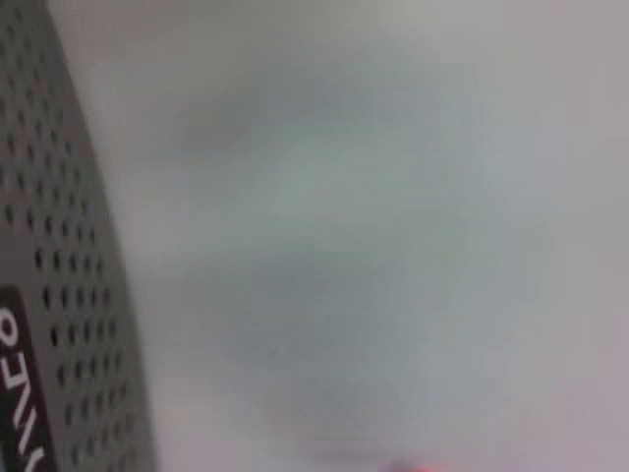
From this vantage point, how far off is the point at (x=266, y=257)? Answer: 9.2 inches.
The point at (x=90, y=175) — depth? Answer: 8.5 inches.
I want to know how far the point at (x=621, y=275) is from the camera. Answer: 9.0 inches.
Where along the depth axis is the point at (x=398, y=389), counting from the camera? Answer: 9.0 inches.
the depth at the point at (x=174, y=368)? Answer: 9.1 inches.
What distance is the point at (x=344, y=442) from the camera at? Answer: 9.0 inches.
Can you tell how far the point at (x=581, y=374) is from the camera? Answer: 8.9 inches.
